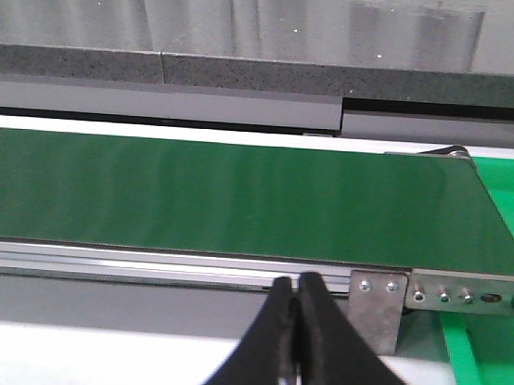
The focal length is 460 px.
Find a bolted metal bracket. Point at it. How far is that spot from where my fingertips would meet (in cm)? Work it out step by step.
Where the fingertips would meet: pixel (305, 310), depth ~ 11.7 cm
Bolted metal bracket: pixel (378, 292), depth ~ 27.5 cm
Ahead = object depth - fingertip depth = 27.5 - 11.7 = 15.8 cm
Right of the fingertips ~ 4.8 cm
Down from the fingertips ~ 3.3 cm
Total distance = sqrt(ahead**2 + right**2 + down**2) = sqrt(15.8**2 + 4.8**2 + 3.3**2) = 16.8 cm
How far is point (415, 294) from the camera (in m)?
0.27
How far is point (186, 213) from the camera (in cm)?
30.6
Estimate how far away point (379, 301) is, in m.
0.28
